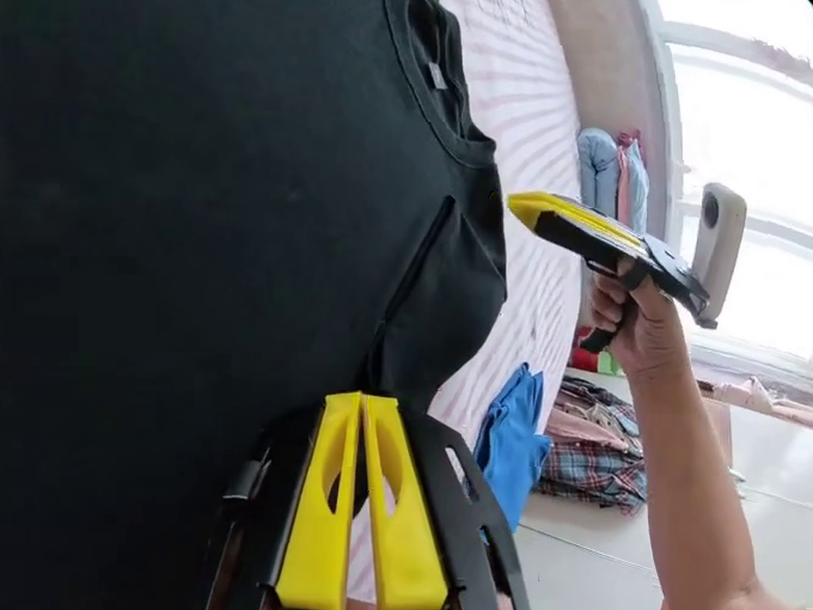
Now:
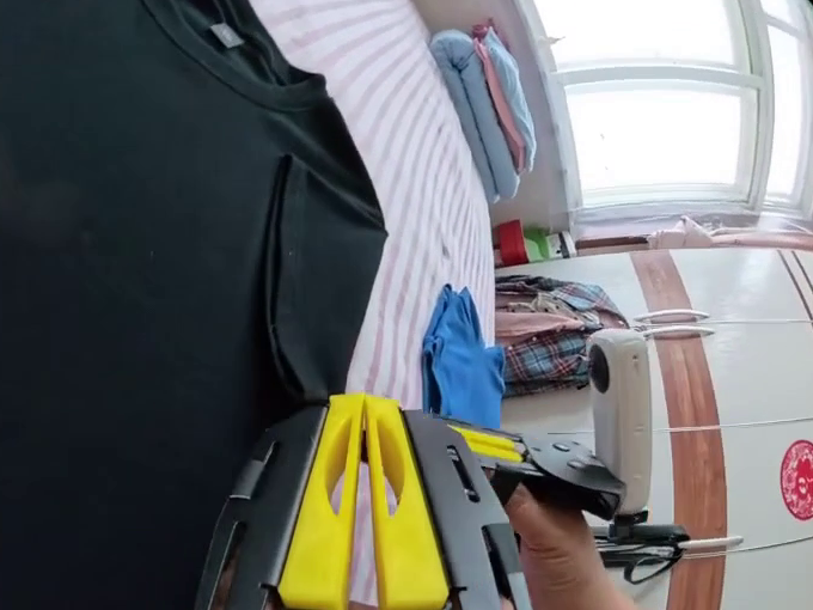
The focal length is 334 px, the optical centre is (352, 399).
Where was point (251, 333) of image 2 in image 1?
[377, 332]
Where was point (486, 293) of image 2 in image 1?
[551, 385]
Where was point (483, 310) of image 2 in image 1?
[545, 399]
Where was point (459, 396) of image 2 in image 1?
[502, 465]
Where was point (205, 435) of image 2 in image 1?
[310, 399]
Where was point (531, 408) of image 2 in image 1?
[551, 508]
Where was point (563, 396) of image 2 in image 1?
[584, 509]
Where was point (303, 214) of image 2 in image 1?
[446, 254]
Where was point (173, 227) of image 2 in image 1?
[357, 219]
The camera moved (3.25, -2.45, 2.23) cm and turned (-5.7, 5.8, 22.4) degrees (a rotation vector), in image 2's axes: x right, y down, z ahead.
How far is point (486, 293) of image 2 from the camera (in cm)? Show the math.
Match in image 1: (551, 385)
Lens distortion: too large to triangulate
Depth by eye: about 76.9 cm
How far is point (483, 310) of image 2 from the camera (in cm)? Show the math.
Match in image 1: (545, 399)
Lens distortion: too large to triangulate
Depth by eye: about 74.3 cm
